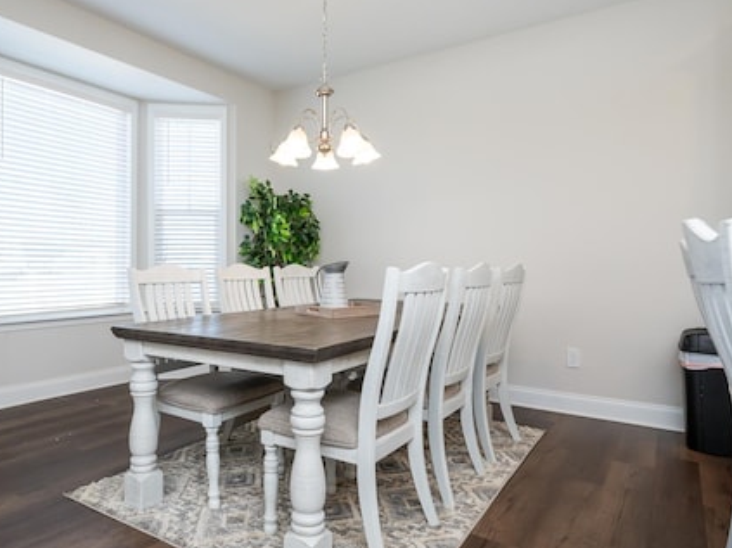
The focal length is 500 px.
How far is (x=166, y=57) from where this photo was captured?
154 inches

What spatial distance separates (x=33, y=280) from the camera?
354cm

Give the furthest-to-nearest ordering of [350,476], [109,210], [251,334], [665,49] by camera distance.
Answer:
[109,210] > [665,49] > [350,476] > [251,334]

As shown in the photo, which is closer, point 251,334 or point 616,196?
point 251,334

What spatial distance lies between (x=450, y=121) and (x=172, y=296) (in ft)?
8.72

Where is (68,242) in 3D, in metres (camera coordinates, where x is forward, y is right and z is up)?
(3.79, -2.42, 0.25)

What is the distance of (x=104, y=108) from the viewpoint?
4.04 m

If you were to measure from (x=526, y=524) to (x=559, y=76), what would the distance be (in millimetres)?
2990

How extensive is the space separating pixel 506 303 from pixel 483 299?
1.50 ft

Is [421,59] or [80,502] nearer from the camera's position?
[80,502]

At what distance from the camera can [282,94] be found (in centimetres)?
510

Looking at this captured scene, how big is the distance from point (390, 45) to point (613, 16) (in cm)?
155

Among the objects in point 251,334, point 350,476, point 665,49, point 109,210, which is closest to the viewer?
point 251,334

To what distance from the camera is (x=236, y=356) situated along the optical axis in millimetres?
1806

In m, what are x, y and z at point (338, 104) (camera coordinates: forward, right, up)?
(4.67, -0.28, 1.59)

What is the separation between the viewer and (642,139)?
3.49 meters

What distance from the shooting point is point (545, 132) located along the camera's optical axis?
3.77 metres

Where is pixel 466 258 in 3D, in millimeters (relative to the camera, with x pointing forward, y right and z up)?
(4077, 767, 126)

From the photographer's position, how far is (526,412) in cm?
373

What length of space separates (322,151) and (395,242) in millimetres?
1909

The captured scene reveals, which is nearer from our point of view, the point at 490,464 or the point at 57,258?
the point at 490,464

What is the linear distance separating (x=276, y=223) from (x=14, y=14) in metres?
2.37

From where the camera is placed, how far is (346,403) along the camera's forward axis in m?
1.96
